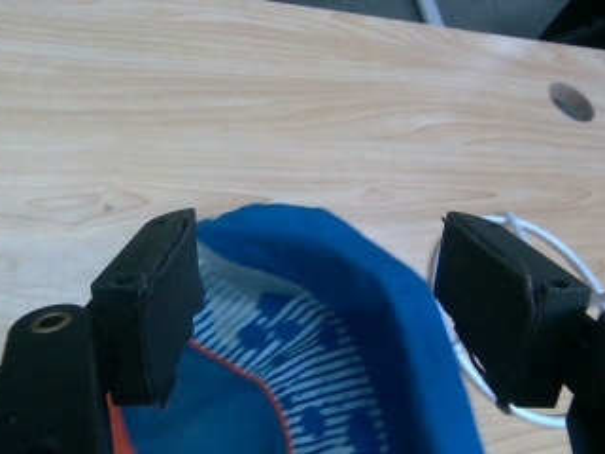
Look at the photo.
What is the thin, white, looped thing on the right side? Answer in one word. Cable
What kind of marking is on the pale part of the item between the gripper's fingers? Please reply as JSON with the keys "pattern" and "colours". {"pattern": "stripes", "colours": ["white", "blue"]}
Camera distance of the point at (x=191, y=146)? Roughly is fine. 259 mm
How far into the scene is the point at pixel (x=326, y=284), counting from the camera? Roughly is fine. 151 mm
Find out if the point at (x=456, y=59) is farther than 200 mm from the camera
True or false? true
What distance is there between the point at pixel (x=326, y=284) and the point at (x=360, y=46)? Roughly is fine. 273 mm
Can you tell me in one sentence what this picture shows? Two black gripper fingers reach over a light wooden surface toward a blue fabric-like item with white stripes and red trim, with a white cable lying to the right.
